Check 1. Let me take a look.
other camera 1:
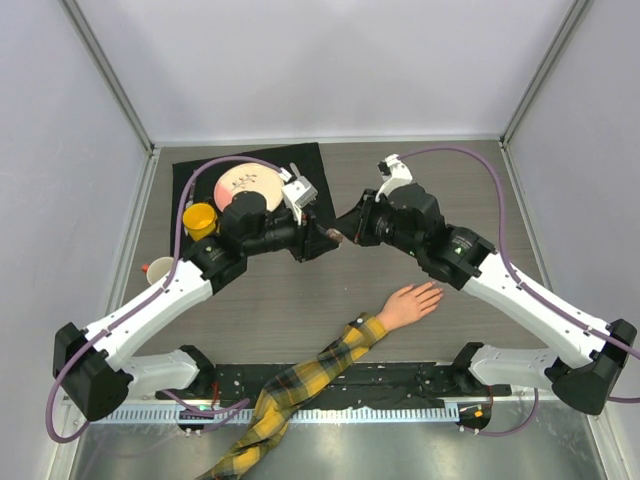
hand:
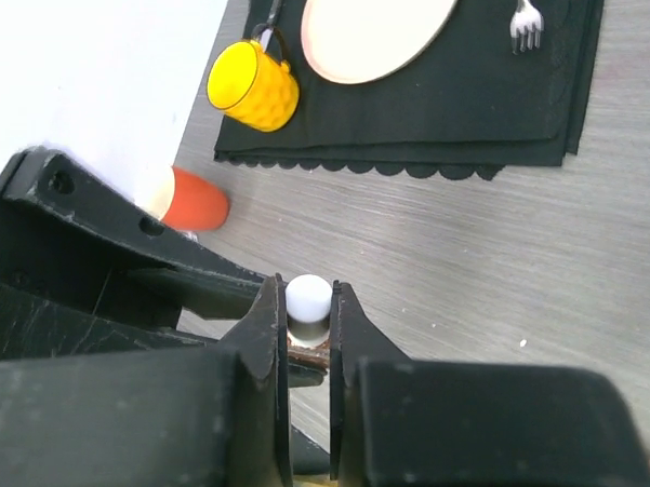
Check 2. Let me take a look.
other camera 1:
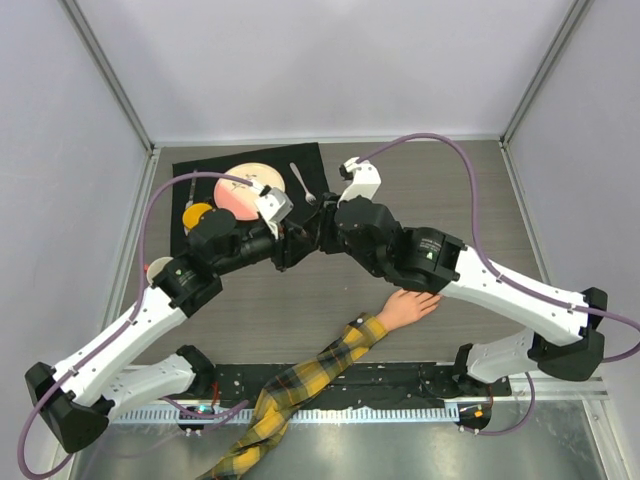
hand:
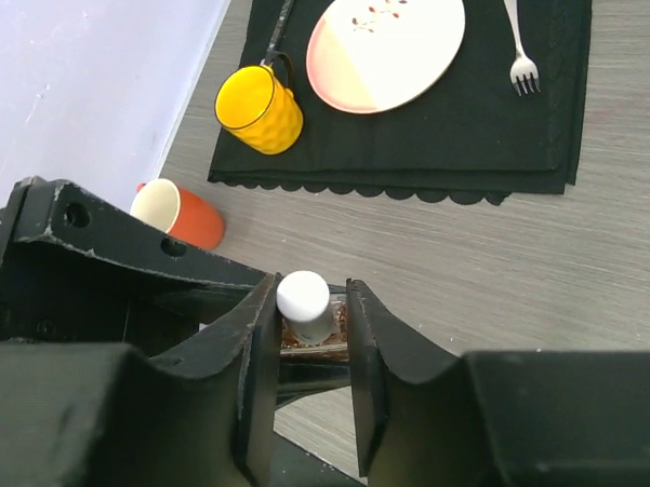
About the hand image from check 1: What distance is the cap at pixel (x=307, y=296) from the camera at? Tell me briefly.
12.6 centimetres or so.
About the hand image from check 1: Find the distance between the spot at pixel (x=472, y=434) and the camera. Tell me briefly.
3.0 centimetres or so.
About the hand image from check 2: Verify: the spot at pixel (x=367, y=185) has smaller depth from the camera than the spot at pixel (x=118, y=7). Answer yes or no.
yes
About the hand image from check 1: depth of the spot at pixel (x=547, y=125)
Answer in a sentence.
Its depth is about 36.8 centimetres.
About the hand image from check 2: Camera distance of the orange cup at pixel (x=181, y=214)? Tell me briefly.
49.9 centimetres or so.
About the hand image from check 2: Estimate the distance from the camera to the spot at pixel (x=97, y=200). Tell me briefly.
Approximately 13.0 centimetres.
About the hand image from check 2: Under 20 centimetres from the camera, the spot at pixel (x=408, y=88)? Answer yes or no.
no
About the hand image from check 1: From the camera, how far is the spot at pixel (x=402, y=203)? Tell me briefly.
Around 44.9 centimetres.
